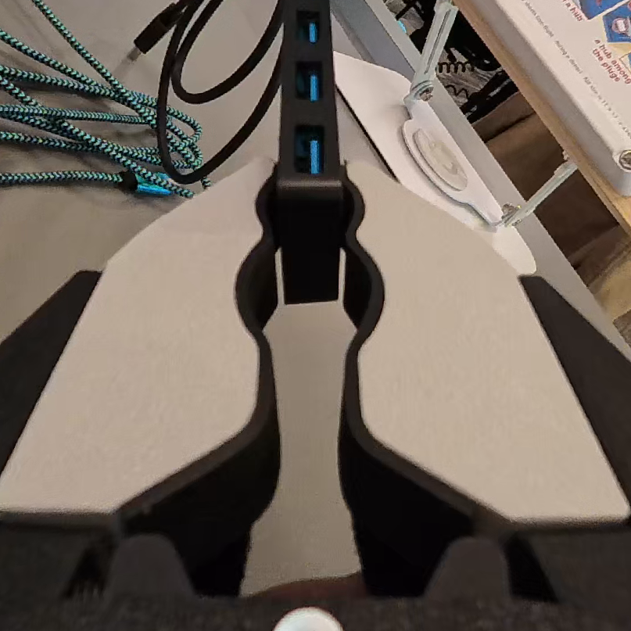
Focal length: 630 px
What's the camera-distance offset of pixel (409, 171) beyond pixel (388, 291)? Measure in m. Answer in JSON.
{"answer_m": 0.369}
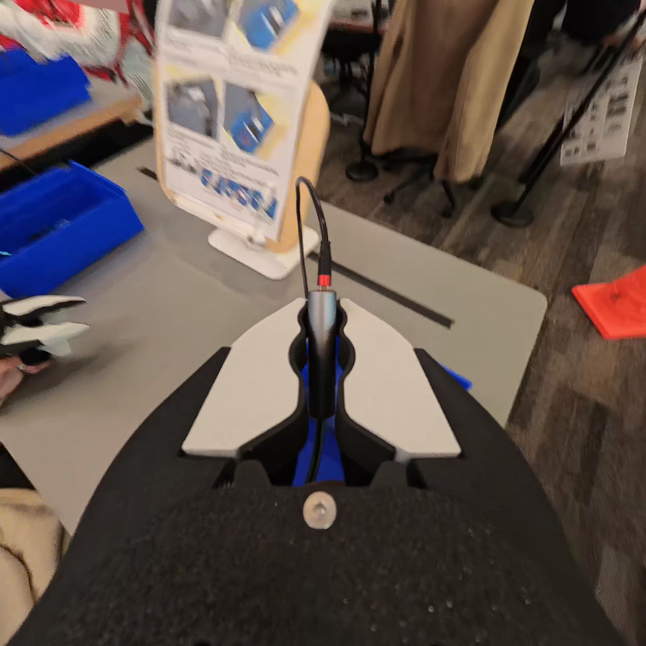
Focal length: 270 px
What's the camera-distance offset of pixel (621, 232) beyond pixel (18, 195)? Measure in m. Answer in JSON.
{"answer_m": 1.022}
